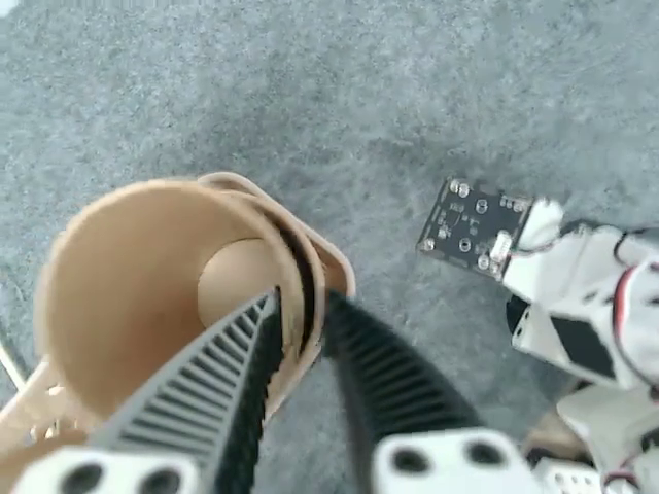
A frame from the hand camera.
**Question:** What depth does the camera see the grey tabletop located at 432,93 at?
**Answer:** 11.4 inches or so.

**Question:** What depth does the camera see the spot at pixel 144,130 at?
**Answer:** 13.6 inches or so.

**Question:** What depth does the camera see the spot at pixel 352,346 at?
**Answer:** 4.1 inches or so.

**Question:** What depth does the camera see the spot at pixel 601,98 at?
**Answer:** 11.3 inches or so.

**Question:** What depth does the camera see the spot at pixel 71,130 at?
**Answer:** 13.7 inches or so.

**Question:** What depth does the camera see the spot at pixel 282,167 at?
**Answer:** 11.5 inches or so.

